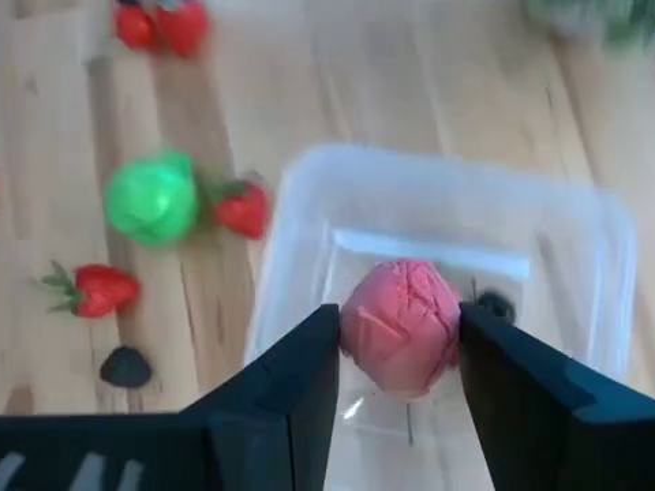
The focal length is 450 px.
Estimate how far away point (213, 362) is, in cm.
26.4
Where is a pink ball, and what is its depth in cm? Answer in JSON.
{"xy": [400, 311], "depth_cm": 9.8}
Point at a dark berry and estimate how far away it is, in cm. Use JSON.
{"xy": [124, 370], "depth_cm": 24.9}
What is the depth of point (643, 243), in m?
0.27
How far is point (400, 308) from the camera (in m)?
0.10
